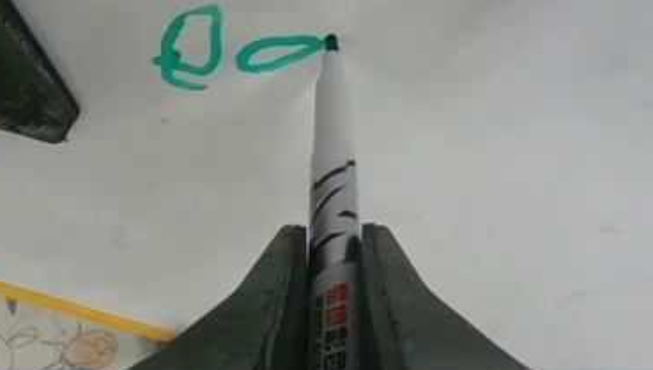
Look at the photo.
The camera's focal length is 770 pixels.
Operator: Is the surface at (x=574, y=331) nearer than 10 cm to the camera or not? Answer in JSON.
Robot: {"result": false}
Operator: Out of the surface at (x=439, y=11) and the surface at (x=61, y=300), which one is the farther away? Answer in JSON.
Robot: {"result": "surface at (x=61, y=300)"}
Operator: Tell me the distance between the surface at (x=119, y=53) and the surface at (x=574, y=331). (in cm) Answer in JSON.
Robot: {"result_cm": 18}
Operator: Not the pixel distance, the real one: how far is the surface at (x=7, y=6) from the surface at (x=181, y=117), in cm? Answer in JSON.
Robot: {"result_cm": 5}
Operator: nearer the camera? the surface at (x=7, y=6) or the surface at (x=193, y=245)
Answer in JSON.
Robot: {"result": "surface at (x=7, y=6)"}
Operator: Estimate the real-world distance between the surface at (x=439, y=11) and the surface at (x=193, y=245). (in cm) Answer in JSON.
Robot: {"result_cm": 11}
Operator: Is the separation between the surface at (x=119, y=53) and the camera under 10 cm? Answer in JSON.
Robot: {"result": false}
